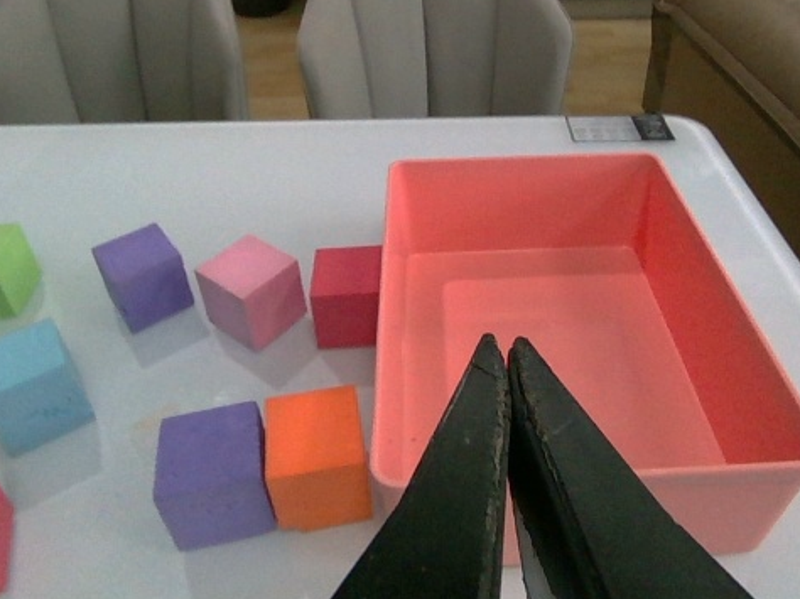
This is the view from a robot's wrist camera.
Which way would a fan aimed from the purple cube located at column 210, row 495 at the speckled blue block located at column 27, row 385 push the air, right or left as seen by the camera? left
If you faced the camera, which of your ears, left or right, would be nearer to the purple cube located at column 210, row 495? right
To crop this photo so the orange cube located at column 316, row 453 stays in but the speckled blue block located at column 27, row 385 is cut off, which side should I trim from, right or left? left
